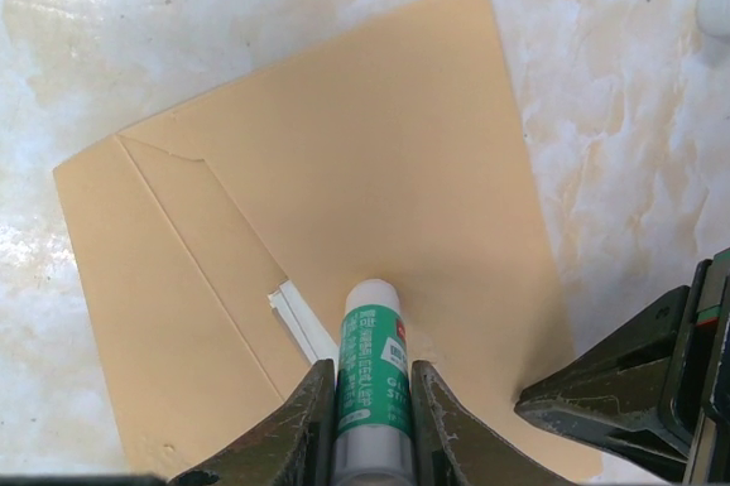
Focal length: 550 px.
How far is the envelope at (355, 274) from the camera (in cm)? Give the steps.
Physical size ≈ 15.0 cm
Edges: (97, 339), (543, 227)
Size in the image = √((543 - 97)² + (339 - 227)²) = 460 px
Depth = focal length × physical size / size in the image = 550 × 15.0 / 460 = 17.9 cm
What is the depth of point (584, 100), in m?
0.180
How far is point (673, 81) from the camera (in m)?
0.188
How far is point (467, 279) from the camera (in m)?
0.194
